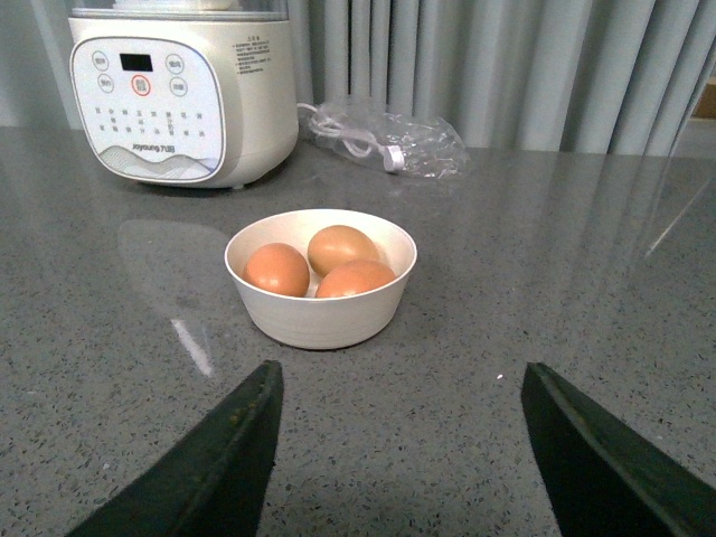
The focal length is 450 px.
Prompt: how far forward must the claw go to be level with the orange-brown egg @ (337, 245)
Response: Looks like 7.7 in.

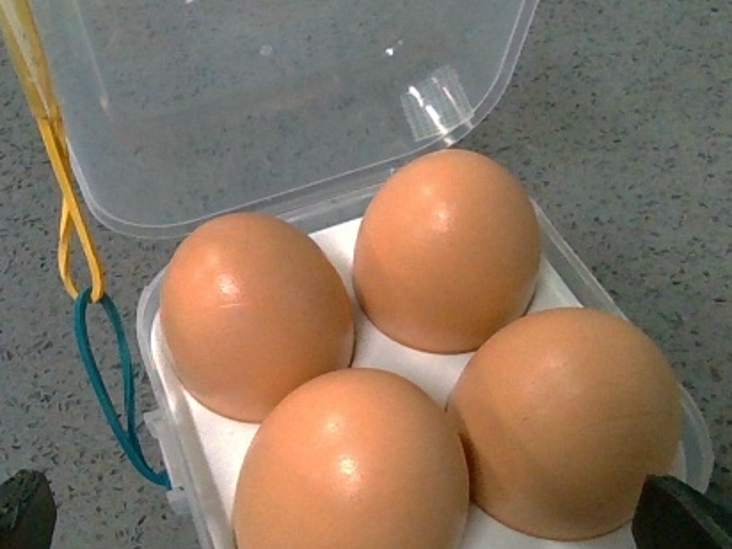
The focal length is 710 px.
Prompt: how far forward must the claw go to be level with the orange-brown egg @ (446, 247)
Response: Looks like 2.3 in.

